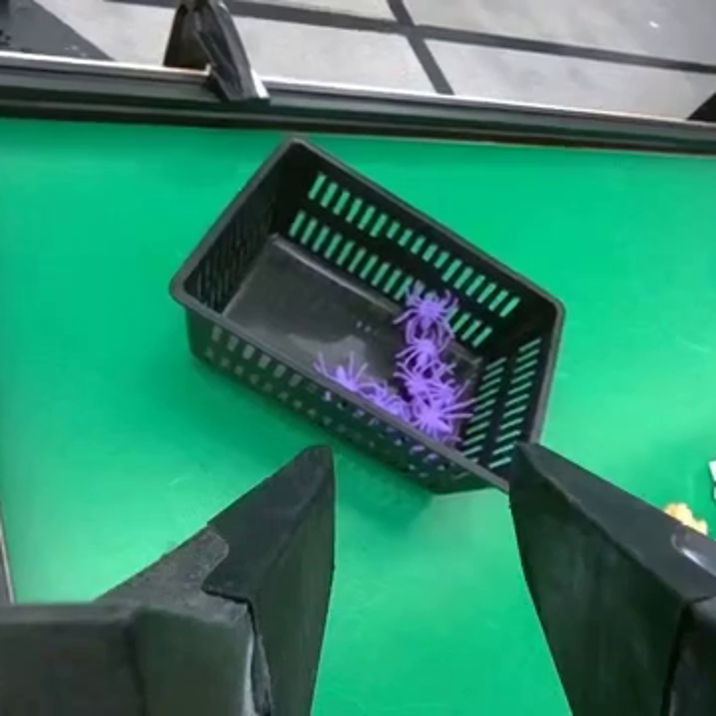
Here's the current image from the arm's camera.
Q1. Quick sanity check: is the black slotted plastic bin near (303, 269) closer than 35 cm to the end effector tips?
A. No B. Yes
A1. B.

